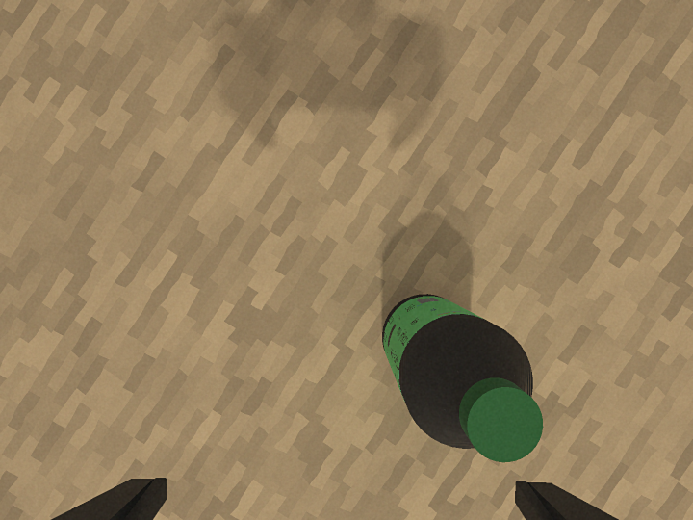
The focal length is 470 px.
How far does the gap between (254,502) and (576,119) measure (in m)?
0.385

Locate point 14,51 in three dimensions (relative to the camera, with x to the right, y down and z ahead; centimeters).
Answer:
(-24.9, -15.7, 35.3)

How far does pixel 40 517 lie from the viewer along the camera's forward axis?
14.34 inches

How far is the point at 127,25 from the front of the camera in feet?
1.159

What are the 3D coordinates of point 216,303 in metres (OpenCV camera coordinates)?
(-0.100, 0.034, 0.360)

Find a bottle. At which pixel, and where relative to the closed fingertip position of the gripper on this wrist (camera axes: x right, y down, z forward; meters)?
(462, 377), offset (0.052, 0.004, 0.109)

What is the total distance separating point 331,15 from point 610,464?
408 millimetres

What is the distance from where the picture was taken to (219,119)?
0.356m

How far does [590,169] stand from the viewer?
36.0cm

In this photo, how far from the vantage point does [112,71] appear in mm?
354

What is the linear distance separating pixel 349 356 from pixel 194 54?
25.8cm

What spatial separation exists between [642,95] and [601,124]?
38 mm

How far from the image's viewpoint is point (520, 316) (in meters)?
0.363

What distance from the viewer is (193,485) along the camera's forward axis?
36.5cm

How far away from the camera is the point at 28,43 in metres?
0.353
